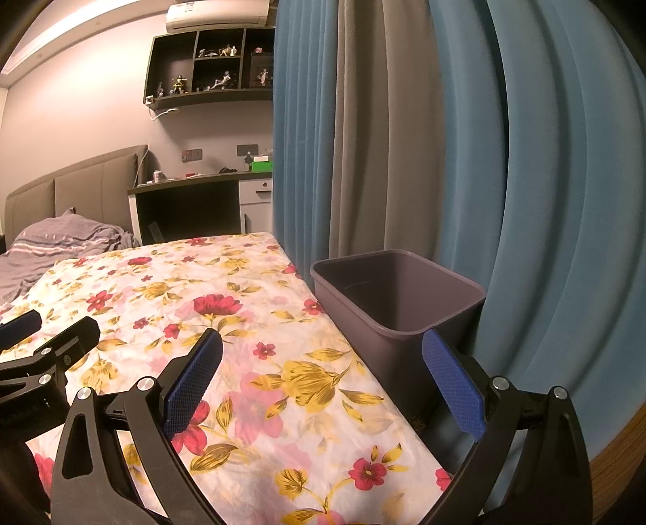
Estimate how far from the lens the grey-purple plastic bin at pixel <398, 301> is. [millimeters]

541

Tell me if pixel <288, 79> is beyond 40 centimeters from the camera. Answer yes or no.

Yes.

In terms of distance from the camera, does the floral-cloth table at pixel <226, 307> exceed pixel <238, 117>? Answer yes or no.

No.

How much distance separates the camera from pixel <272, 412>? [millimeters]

204

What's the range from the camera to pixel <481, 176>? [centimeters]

32.0

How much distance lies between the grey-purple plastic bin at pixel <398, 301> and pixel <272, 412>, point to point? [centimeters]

40.6

